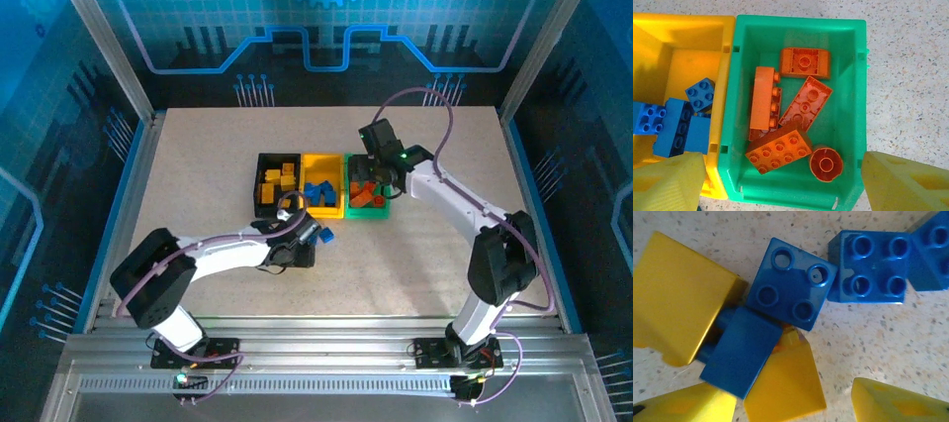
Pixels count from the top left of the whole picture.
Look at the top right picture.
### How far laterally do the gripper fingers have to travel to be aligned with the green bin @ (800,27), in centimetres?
right 1.7 cm

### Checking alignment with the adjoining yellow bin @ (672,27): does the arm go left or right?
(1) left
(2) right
(1) left

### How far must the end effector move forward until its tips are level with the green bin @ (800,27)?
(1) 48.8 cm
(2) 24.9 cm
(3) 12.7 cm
(3) 12.7 cm

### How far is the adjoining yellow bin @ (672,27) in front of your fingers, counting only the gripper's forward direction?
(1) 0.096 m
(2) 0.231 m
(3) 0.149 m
(3) 0.149 m

